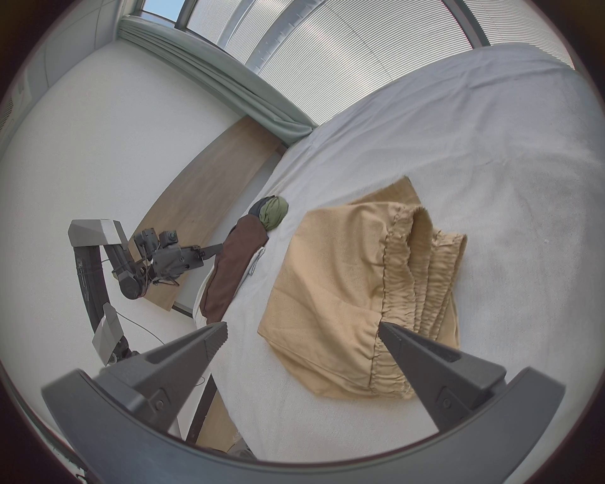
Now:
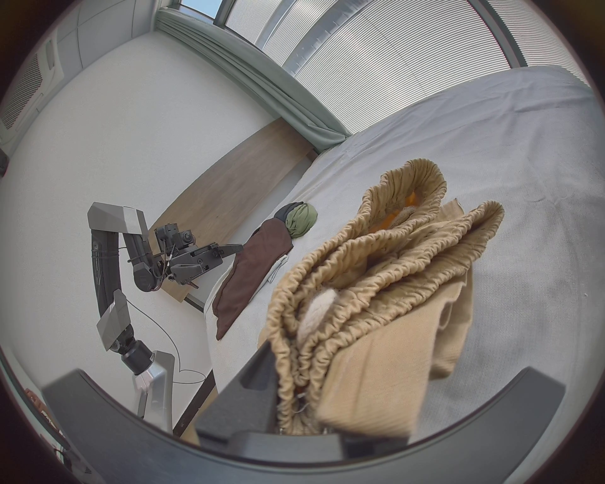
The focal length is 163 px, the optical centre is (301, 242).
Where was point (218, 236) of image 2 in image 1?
[197, 240]
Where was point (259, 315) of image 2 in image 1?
[244, 307]
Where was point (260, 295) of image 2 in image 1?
[243, 288]
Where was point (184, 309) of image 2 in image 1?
[173, 316]
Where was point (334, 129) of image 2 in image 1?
[300, 121]
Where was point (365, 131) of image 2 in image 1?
[331, 121]
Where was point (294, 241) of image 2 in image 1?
[269, 233]
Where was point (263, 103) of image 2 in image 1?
[228, 103]
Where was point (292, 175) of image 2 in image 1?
[262, 171]
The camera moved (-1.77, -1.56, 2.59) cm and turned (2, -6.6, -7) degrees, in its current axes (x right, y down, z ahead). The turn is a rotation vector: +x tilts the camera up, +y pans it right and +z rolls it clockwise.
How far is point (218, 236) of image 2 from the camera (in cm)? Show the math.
Match in image 1: (197, 240)
Lens distortion: too large to triangulate
Depth by eye ≈ 88.4 cm
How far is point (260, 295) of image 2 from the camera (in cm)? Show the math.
Match in image 1: (243, 288)
Lens distortion: small
Without the rotation = (243, 288) rotated by (-2, 6.6, 7) degrees = (258, 286)
Disparity in y = 286 − 295 = -9 px, too small to triangulate
Depth by eye ≈ 41.5 cm
